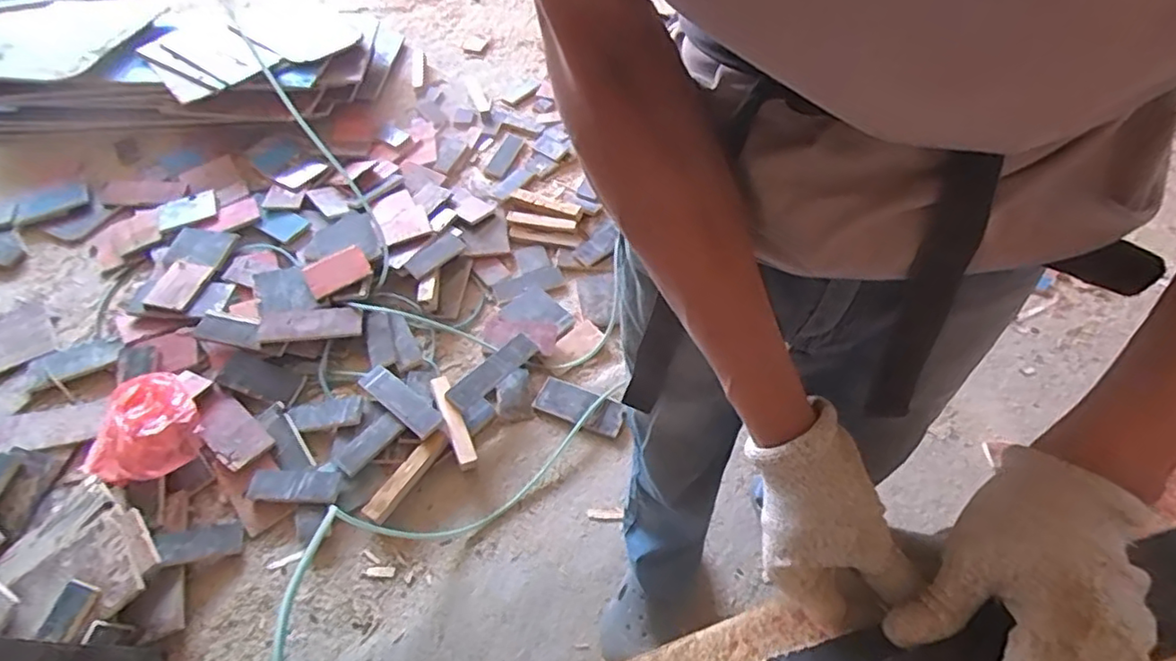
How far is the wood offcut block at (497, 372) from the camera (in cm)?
136.4
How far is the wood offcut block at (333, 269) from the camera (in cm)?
150.1
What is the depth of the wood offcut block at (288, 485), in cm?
122.6
